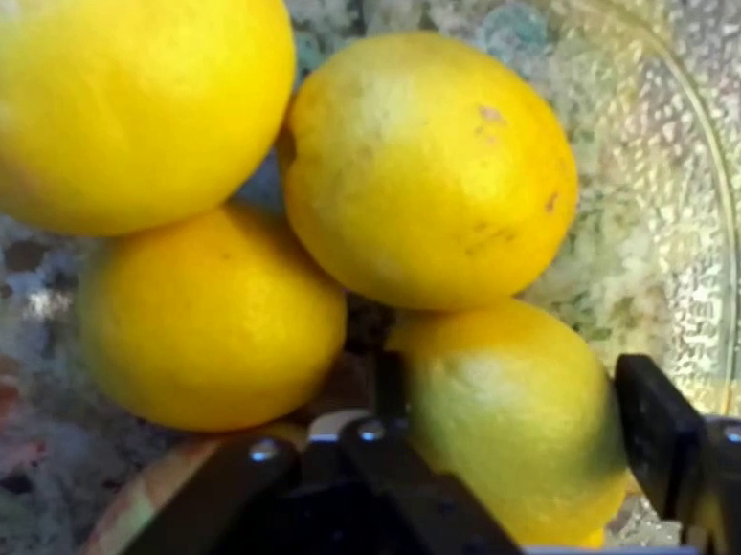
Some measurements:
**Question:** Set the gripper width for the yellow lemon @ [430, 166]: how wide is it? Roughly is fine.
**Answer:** Approx. 6 centimetres

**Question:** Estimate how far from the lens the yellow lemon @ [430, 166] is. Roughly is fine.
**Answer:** Approx. 13 centimetres

